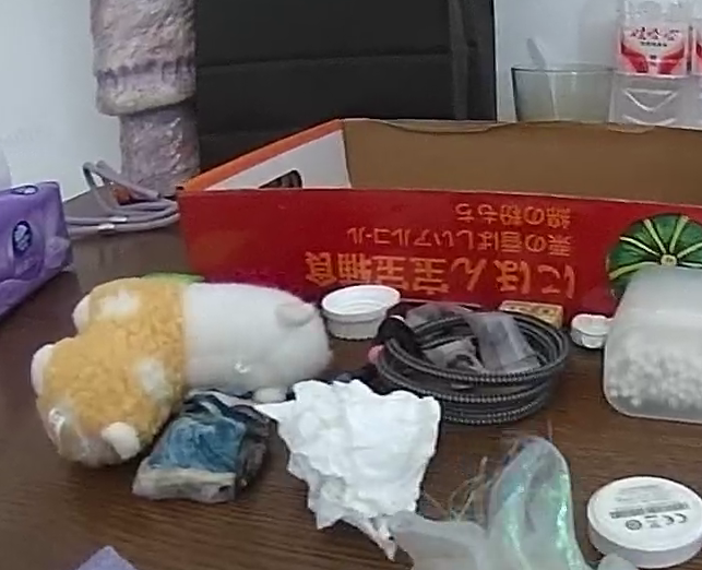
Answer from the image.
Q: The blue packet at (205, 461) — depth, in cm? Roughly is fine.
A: Approximately 30 cm
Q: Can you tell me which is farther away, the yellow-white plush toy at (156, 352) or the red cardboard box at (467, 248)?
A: The red cardboard box
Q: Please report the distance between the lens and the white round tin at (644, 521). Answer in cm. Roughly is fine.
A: Approximately 24 cm
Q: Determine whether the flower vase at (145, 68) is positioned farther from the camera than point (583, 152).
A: Yes
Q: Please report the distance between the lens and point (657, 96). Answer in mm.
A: Approximately 612 mm
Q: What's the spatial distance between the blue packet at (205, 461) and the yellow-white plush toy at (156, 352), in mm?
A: Approximately 59 mm
